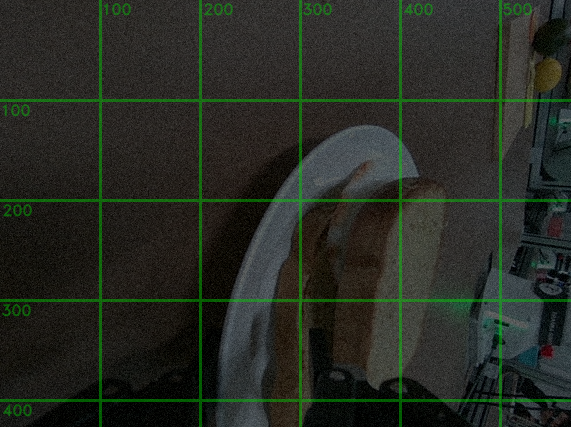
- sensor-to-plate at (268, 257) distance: 0.138 metres
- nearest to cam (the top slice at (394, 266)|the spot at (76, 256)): the spot at (76, 256)
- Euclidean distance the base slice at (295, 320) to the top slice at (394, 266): 0.050 metres
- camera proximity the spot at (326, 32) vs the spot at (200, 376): the spot at (200, 376)
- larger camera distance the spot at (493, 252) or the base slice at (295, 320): the spot at (493, 252)
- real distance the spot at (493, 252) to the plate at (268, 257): 0.807 metres
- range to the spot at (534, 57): 0.802 metres
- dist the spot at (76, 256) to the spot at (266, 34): 0.130 metres
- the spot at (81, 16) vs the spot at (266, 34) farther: the spot at (266, 34)
